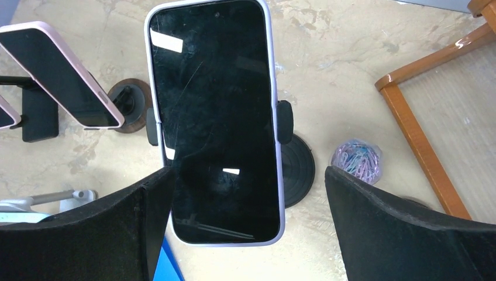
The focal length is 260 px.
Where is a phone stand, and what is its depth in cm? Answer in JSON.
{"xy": [38, 123], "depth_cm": 45.1}
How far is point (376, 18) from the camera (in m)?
0.360
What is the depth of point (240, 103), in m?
0.148
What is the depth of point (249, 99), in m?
0.147
